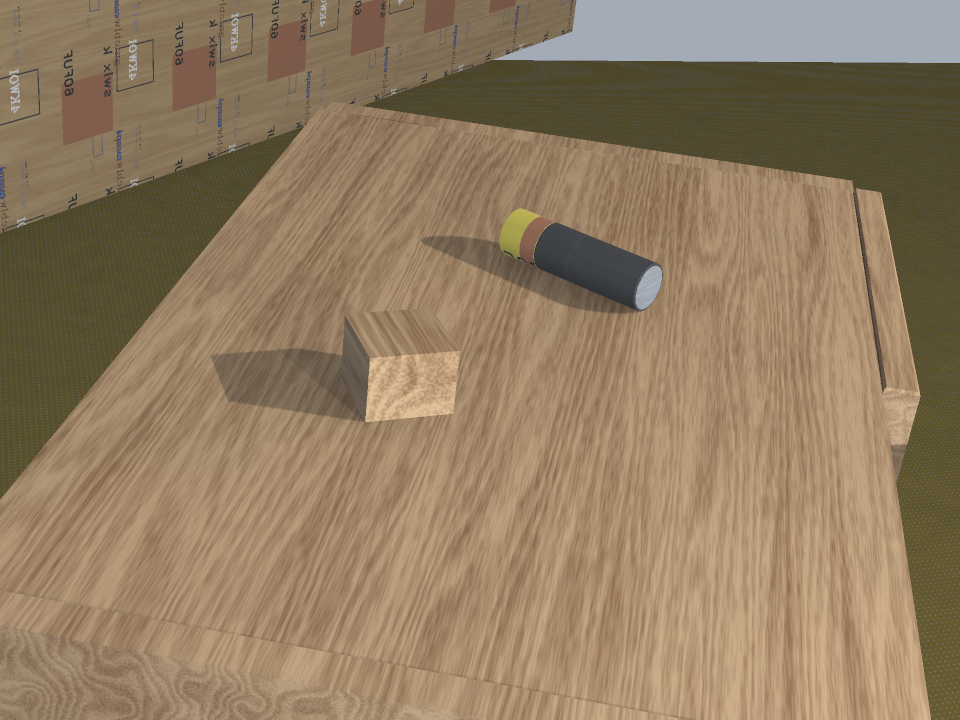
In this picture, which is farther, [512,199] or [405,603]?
[512,199]

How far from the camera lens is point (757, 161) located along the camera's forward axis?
467.3 cm

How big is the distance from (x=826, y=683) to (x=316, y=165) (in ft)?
1.285

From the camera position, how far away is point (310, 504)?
0.472 m

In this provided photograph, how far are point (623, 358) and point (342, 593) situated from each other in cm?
18.5

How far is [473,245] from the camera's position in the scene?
65.6 centimetres

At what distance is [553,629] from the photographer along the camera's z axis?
1.410 feet

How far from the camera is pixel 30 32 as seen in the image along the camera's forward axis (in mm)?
3548

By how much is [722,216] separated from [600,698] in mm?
357

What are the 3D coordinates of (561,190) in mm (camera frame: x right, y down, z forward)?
(39, -81, 723)

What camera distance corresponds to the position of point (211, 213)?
154.28 inches

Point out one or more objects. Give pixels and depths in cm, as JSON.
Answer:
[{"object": "block", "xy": [399, 364], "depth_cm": 51.2}]

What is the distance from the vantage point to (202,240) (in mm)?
3770

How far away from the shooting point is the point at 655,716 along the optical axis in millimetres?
401

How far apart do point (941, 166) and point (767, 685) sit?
4655 millimetres

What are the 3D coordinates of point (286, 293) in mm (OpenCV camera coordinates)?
(-77, -26, 598)

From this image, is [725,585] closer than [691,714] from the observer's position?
No
